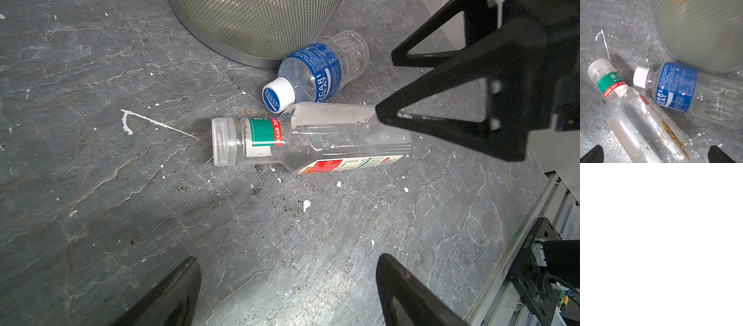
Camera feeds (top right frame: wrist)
Only counting the approach direction, the blue-labelled bottle seen at [676, 86] is forward of the fingertip plane by 0.060 meters.
I need to move sideways to line up with the blue-labelled bottle seen at [676, 86], and the move is 0.026 meters right.
